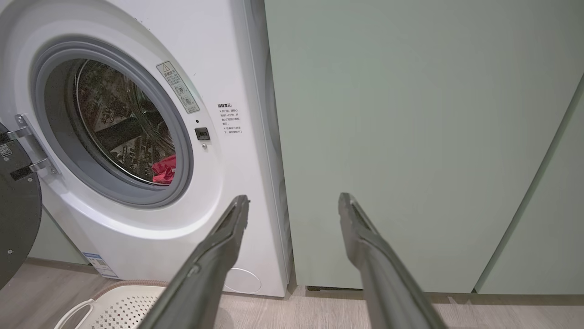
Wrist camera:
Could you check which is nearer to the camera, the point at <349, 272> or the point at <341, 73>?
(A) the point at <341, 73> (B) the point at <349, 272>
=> (A)
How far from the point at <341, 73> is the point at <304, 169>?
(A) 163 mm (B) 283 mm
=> (A)
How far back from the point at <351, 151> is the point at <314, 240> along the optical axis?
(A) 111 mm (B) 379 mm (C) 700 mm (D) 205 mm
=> (A)
